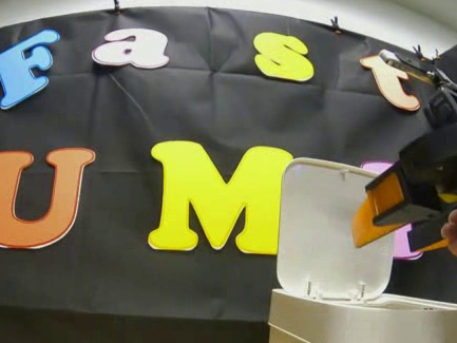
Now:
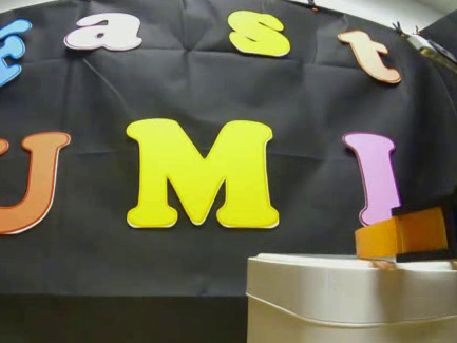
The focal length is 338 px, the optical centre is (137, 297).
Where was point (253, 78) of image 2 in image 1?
[276, 103]
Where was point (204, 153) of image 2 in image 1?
[226, 178]
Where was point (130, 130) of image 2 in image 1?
[155, 151]
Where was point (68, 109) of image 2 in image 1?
[93, 125]
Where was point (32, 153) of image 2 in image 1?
[56, 168]
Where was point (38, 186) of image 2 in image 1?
[61, 202]
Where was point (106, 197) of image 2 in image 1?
[128, 217]
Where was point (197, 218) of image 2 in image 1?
[217, 243]
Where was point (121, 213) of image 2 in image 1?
[143, 234]
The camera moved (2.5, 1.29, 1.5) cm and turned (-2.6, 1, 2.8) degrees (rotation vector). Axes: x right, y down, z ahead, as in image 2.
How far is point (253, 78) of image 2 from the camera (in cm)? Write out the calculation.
In image 1: (276, 103)
Lens distortion: too large to triangulate
Depth by eye ~ 64.5 cm
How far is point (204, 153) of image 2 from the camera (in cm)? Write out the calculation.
In image 1: (226, 178)
Lens distortion: too large to triangulate
Depth by eye ~ 67.2 cm
